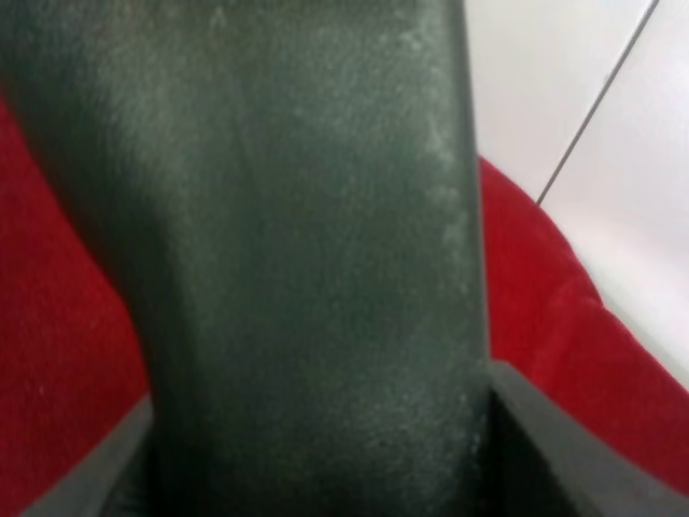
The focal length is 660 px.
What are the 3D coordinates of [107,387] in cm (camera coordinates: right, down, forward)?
(-11.9, 5.6, 32.5)

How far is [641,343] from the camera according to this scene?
1.290ft

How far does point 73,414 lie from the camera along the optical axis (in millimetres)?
313

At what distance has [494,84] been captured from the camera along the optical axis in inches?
15.25

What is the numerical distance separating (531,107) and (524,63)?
2.6 cm

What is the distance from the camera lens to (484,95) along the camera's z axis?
0.396 m

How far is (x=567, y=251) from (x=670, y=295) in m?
0.060

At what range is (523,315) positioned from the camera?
36.7 centimetres

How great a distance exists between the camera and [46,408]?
312mm

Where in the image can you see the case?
(312,238)

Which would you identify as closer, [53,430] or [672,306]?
[53,430]

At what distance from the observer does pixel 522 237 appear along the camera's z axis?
395mm

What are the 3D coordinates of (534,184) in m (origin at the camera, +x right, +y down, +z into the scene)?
(0.113, -0.054, 0.408)

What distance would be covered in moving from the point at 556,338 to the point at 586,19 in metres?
0.164

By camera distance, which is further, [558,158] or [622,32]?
[558,158]

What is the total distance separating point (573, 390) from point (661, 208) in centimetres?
10.6

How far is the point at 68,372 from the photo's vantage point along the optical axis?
0.325 meters
